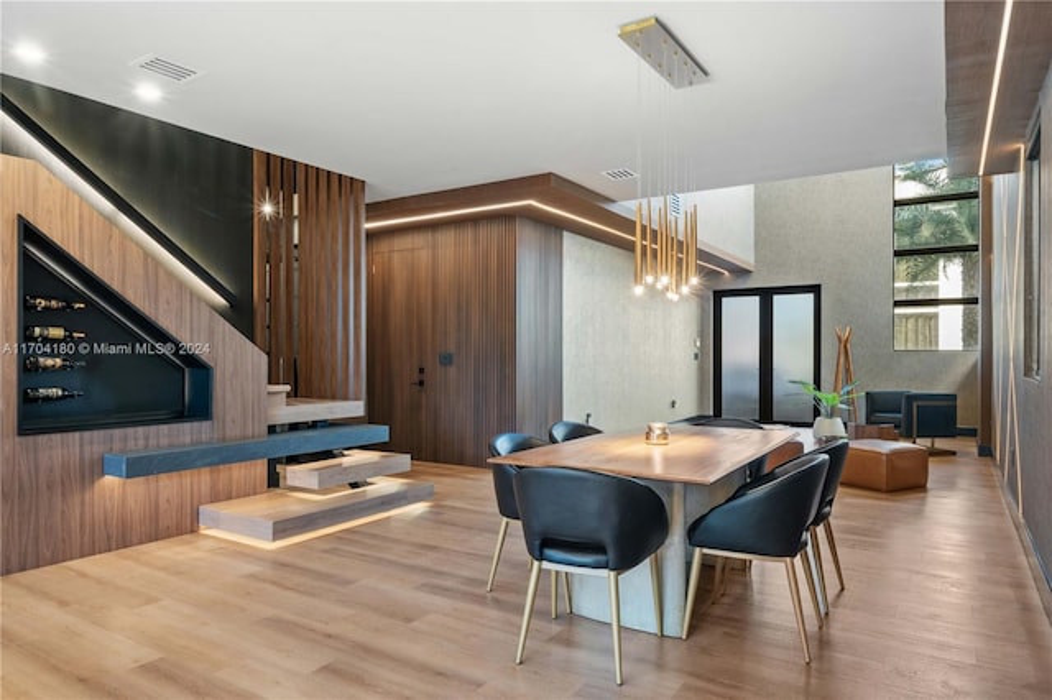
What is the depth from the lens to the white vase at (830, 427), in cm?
707.8
